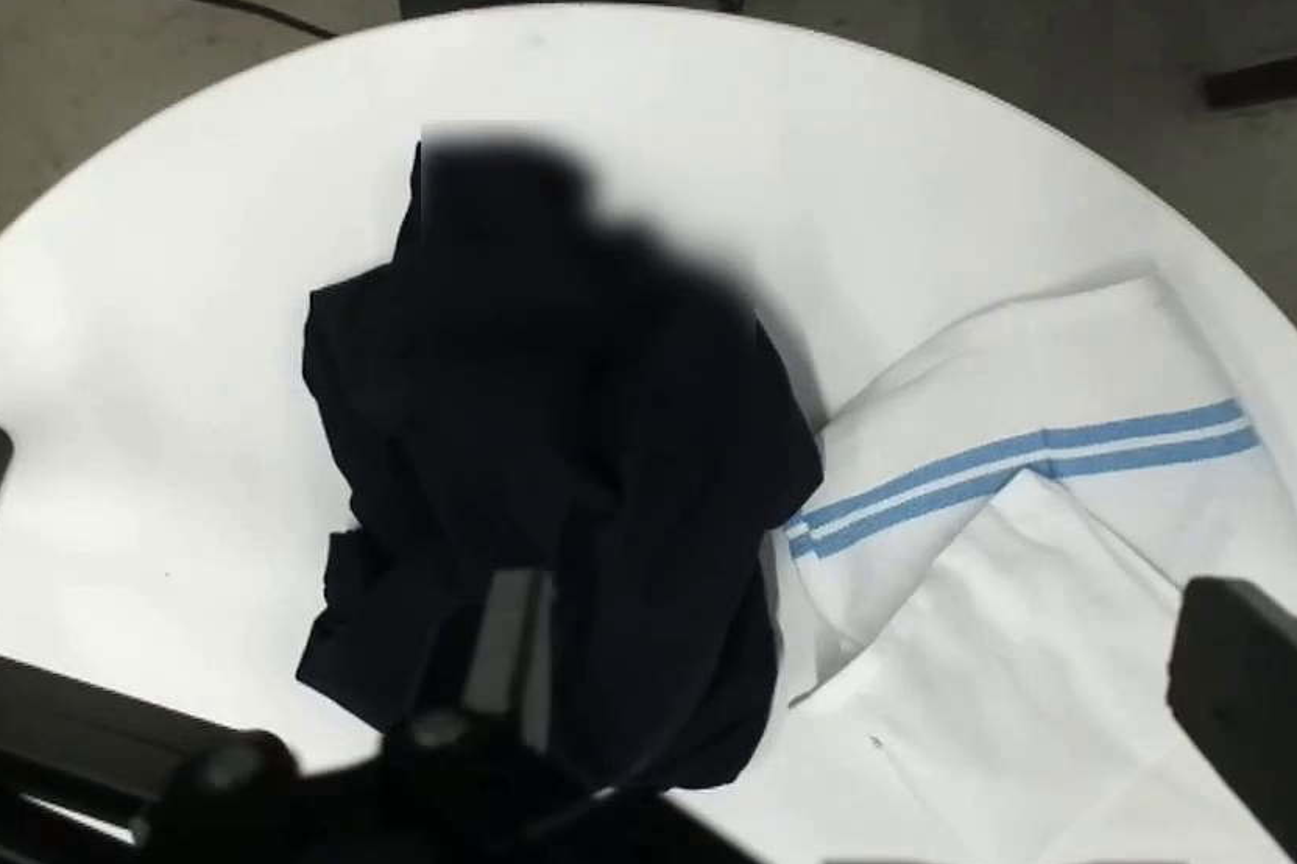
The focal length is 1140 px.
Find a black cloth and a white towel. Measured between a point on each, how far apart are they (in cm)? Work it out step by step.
Black cloth: at (552, 392), depth ≈ 49.5 cm
White towel: at (1065, 387), depth ≈ 53.2 cm
Difference across the image ≈ 23.6 cm
Depth difference = 53.2 - 49.5 = 3.7 cm
Distance = √(difference across the image² + depth difference²) = √(23.6² + 3.7²) = 23.9 cm
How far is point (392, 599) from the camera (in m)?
0.53
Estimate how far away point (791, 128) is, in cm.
54.1
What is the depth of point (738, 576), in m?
0.50
